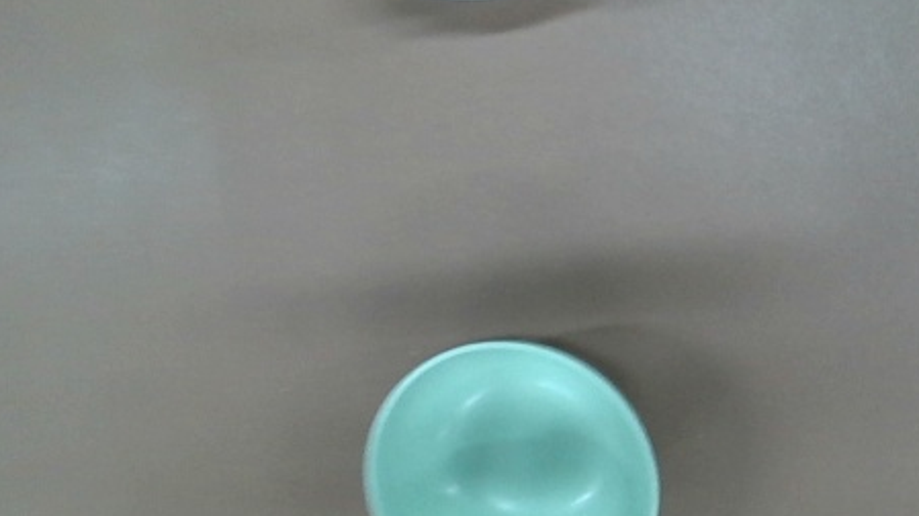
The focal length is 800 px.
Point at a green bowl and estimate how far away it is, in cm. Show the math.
Pixel: (510, 478)
Edge pixels: (365, 483), (658, 483)
Apparent size = 658 - 365 = 293 px
Real size ≈ 13.6 cm
Depth = focal length * real size / apparent size = 800 * 13.6 / 293 = 37.1 cm
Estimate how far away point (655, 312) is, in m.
0.384
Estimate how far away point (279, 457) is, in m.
0.435
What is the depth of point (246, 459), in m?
0.439
